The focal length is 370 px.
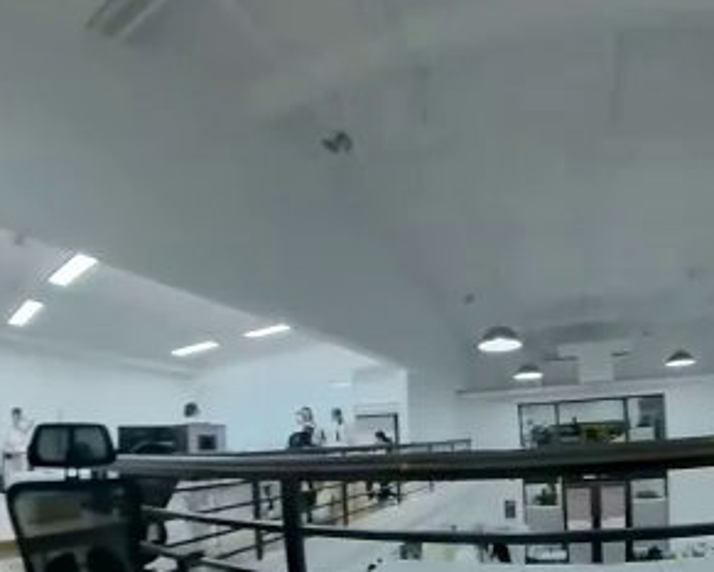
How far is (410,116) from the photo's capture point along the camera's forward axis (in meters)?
3.164

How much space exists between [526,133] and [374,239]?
7.004 feet

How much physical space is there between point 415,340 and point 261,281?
2.920m

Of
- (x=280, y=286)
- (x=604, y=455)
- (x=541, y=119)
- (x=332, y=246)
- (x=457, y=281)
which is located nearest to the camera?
(x=604, y=455)

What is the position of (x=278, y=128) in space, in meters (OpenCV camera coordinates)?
(-0.696, -1.333, 3.377)

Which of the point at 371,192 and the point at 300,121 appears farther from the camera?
the point at 371,192

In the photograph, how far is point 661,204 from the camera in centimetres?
334.6

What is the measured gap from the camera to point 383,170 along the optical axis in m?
3.771

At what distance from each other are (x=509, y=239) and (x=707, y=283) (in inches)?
133.07

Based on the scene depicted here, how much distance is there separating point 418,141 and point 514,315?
3808 mm

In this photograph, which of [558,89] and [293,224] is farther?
[293,224]

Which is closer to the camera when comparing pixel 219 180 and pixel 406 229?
pixel 219 180

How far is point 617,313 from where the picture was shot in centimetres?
540.5

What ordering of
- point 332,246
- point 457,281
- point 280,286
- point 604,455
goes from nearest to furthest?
point 604,455, point 280,286, point 332,246, point 457,281

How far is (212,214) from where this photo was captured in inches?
119.23

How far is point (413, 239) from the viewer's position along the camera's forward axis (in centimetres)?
466.1

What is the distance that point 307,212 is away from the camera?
12.534 feet

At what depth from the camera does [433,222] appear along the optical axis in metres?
4.332

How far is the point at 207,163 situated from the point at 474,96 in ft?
6.786

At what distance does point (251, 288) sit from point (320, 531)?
2.503m

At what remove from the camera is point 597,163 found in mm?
3190

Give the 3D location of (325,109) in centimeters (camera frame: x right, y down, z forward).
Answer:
(-30.4, -142.9, 318.2)

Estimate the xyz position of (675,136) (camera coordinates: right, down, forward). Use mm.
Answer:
(2687, -1619, 2654)
